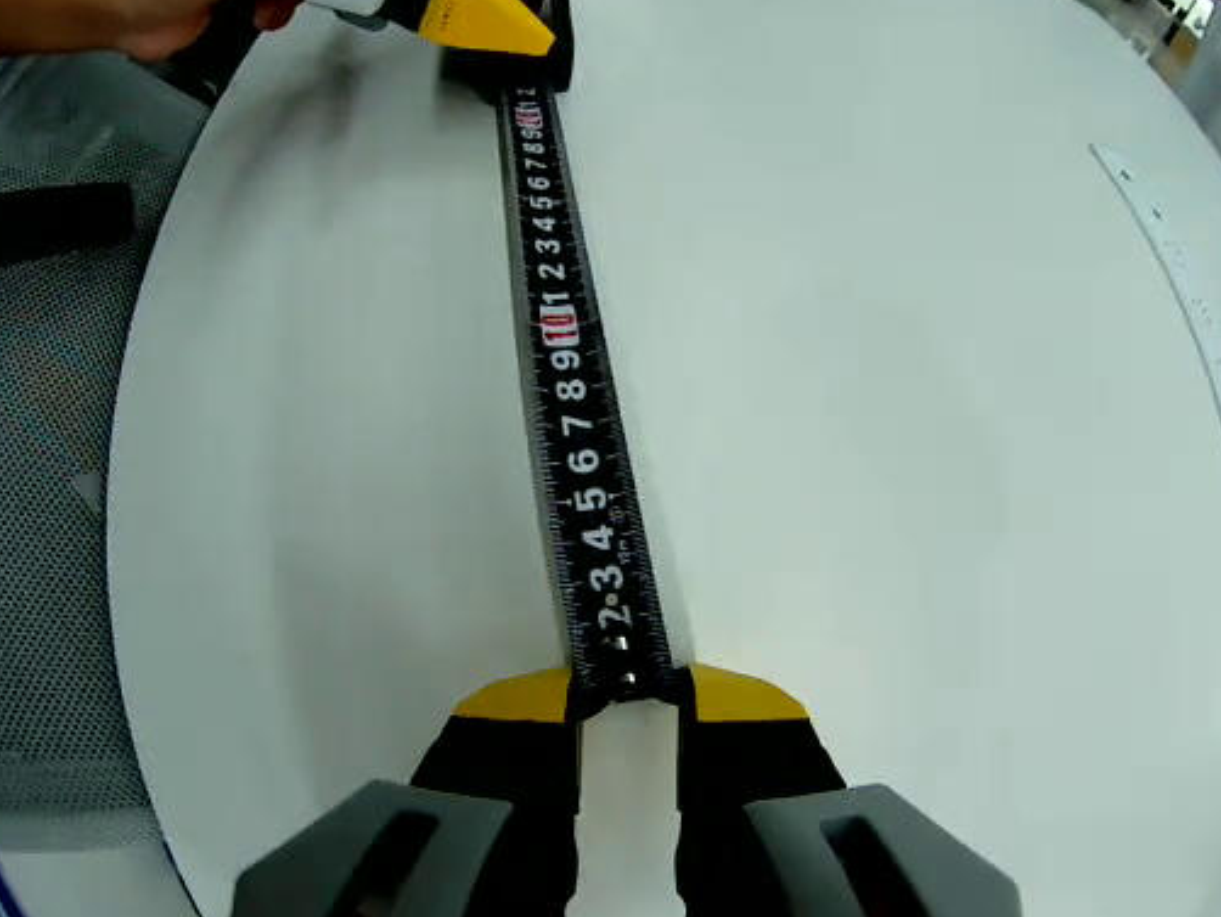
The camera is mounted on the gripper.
the tape measure @ <594, 536> est. width - 2 cm
the tape measure @ <594, 536> depth - 12 cm
